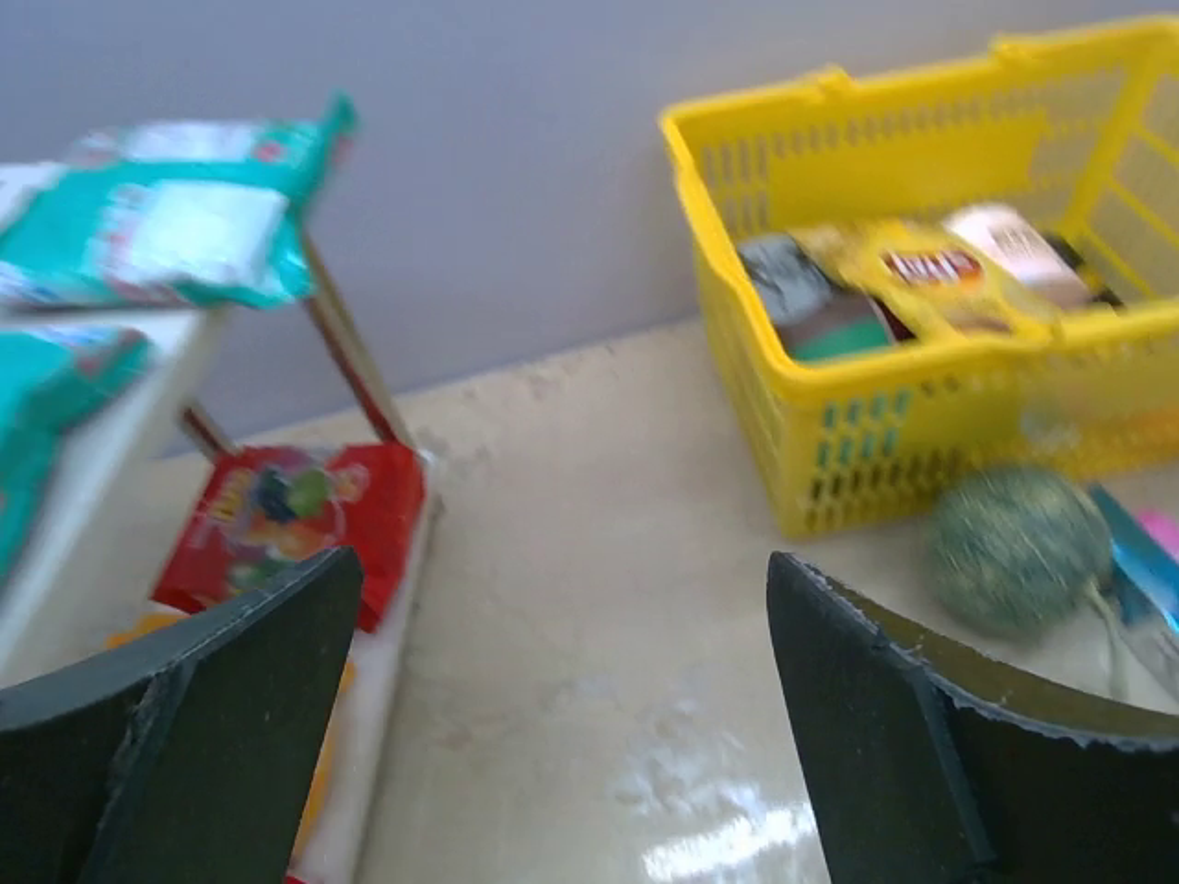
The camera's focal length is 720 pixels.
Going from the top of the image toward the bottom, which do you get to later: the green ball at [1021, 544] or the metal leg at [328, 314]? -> the green ball
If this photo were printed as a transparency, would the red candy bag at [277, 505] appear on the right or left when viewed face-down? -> right
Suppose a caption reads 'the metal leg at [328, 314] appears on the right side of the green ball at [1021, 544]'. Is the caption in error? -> yes
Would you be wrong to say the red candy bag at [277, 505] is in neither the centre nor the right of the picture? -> no
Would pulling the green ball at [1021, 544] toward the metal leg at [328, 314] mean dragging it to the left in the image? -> yes
